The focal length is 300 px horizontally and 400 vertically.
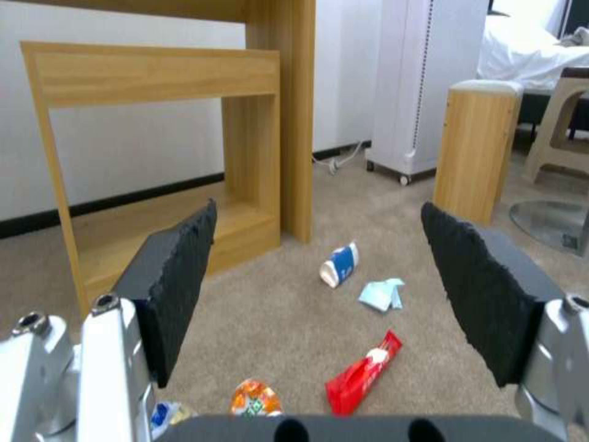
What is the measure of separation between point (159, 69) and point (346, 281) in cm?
64.3

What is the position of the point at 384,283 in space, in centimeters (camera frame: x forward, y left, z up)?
(80.1, -24.6, -12.7)

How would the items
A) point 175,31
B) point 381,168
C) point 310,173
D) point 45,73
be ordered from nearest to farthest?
point 45,73, point 310,173, point 175,31, point 381,168

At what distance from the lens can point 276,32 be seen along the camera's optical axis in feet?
3.10

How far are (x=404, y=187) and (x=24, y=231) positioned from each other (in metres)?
1.64

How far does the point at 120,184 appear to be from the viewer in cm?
123.8

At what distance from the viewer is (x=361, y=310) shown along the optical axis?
76.9cm

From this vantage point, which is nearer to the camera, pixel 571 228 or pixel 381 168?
pixel 571 228

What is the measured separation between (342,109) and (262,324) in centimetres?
145.8

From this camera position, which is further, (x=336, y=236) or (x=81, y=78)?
(x=336, y=236)

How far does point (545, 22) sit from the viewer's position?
3.84 m

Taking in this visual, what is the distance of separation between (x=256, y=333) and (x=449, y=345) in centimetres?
45.1

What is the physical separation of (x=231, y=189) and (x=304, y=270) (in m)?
0.45

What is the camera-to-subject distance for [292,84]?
92.1 cm

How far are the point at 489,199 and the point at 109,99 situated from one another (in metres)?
1.29

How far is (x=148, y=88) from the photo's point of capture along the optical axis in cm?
67.7

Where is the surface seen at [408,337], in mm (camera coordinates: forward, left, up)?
(695, -270, -207)

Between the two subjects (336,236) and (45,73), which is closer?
(45,73)

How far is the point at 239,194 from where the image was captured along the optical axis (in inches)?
45.29

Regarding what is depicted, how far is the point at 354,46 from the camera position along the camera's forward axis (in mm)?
1852

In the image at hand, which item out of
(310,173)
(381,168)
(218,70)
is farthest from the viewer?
(381,168)

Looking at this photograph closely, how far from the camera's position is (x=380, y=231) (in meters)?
1.12

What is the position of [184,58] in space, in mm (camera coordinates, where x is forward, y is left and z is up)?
(711, 265, 296)
